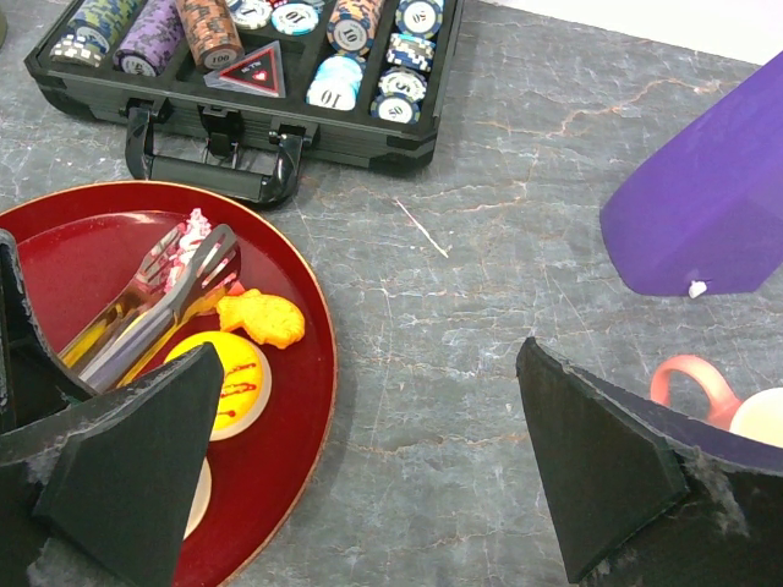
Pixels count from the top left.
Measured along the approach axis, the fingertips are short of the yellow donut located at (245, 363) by nine centimetres.
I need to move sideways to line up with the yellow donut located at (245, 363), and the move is eight centimetres left.
